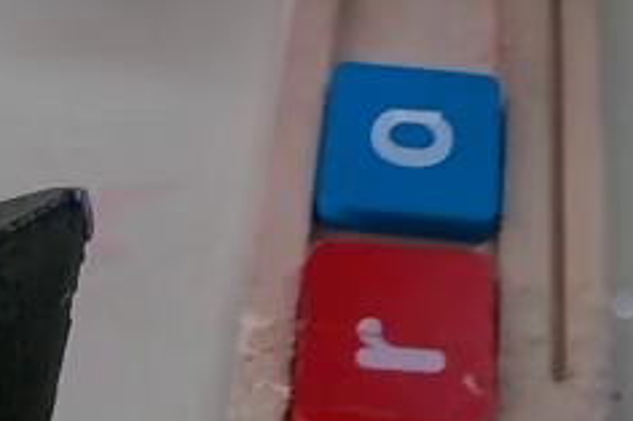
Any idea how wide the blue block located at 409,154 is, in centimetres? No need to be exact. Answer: 3 centimetres, roughly.
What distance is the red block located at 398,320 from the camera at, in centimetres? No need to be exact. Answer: 17 centimetres from the camera.
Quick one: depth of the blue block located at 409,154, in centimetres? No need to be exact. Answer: That's 19 centimetres.
